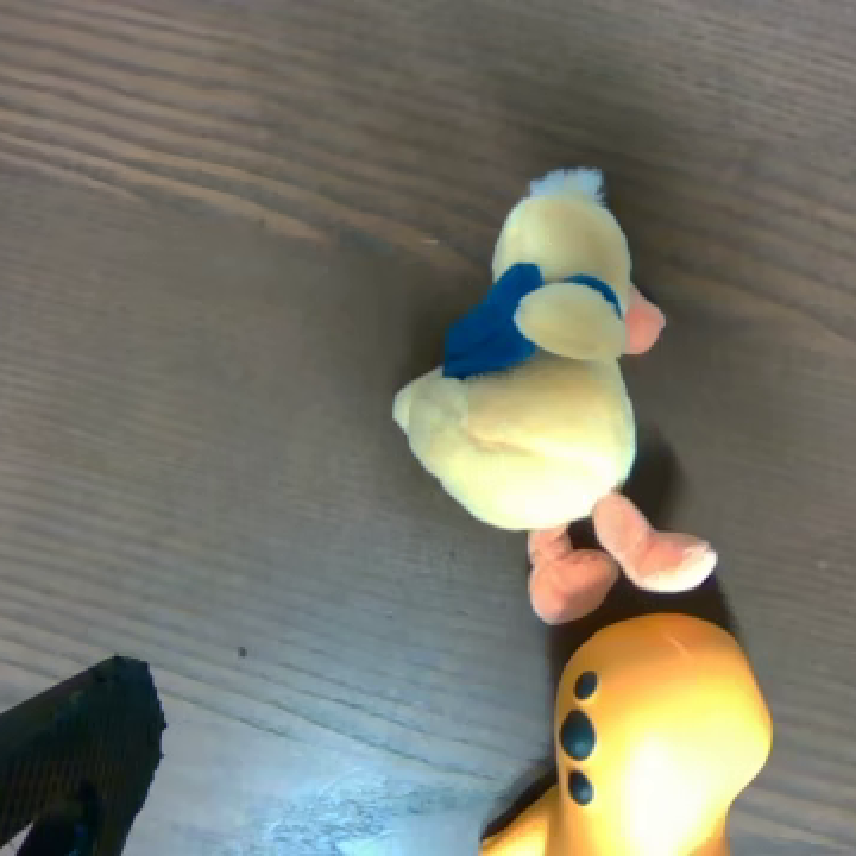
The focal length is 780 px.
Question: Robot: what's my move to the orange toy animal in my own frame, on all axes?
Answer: From the current fingertip position, the orange toy animal is reached by moving 4.3cm right, 9.7cm down and 9.1cm forward.

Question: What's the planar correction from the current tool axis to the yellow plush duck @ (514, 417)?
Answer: To center the yellow plush duck @ (514, 417) on the tool axis, the gripper moves 0.1cm right and 2.5cm down.

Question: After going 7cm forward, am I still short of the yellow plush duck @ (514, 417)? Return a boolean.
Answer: true

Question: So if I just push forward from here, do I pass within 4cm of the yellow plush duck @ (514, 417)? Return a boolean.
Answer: true

